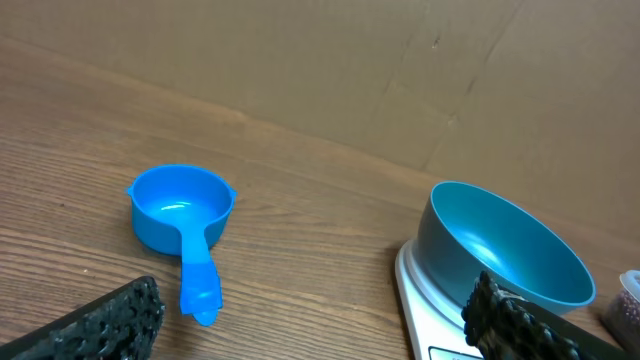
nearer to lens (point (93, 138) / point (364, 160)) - point (93, 138)
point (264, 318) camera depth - 27cm
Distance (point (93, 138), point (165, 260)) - 20cm
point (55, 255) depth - 25cm
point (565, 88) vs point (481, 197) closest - point (481, 197)
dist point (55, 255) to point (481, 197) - 43cm
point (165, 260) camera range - 28cm
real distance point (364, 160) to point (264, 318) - 39cm
